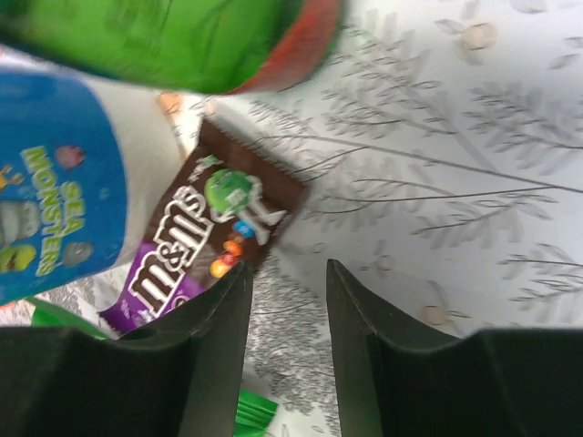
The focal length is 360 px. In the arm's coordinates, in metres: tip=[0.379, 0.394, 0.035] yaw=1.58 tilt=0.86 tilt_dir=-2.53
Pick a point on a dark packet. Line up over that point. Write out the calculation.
Dark packet: pixel (230, 202)
Spot straight below the gripper: (307, 259)
Error right in the image: about -0.030 m
Error up in the image: about 0.025 m
Image right, in the arm's axes = (cos(yaw), sin(yaw)) = (cos(1.58), sin(1.58)) = (-0.009, 1.000)
Image up, in the arm's axes = (-sin(yaw), cos(yaw)) = (-1.000, -0.009)
Move = error right * image right + error up * image up = -0.030 * (-0.009, 1.000) + 0.025 * (-1.000, -0.009) = (-0.025, -0.030) m
New position = tip + move = (0.379, 0.394) + (-0.025, -0.030) = (0.354, 0.364) m
Distance to move = sqrt((-0.025)^2 + (-0.030)^2) = 0.039 m
Lined up to begin with (within 0.02 m)? 0.039 >= 0.02, so no
